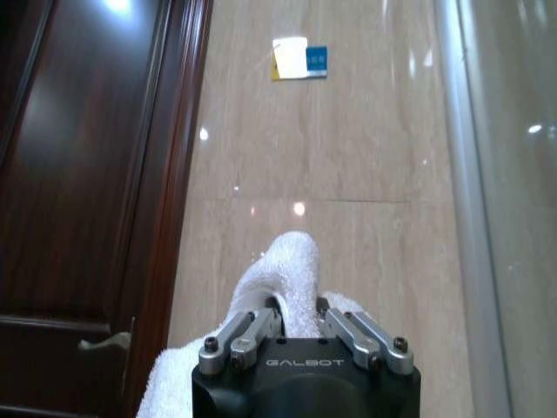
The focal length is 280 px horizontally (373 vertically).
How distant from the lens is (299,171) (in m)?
0.584

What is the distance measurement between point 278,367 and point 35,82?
109.2cm

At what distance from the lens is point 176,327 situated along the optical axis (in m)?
0.542

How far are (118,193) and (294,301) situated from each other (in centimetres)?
70.0

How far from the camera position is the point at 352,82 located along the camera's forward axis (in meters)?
0.623

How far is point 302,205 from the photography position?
0.567 metres

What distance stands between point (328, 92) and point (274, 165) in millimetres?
173

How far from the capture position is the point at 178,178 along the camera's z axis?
592 millimetres

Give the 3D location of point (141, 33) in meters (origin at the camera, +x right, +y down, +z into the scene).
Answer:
(-0.441, -0.416, 0.877)

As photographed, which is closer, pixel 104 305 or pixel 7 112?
pixel 104 305

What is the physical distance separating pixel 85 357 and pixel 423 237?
2.476 ft

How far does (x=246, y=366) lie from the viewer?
12.2cm

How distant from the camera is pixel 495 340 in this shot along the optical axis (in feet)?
1.544

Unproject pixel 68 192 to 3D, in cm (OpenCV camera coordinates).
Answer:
(-57.2, -4.0, 74.8)

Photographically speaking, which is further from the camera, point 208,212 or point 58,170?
point 58,170

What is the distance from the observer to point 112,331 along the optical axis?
65.2 cm

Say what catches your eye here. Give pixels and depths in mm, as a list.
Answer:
- towel (283, 270): 205 mm

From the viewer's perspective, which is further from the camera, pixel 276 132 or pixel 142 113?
pixel 142 113
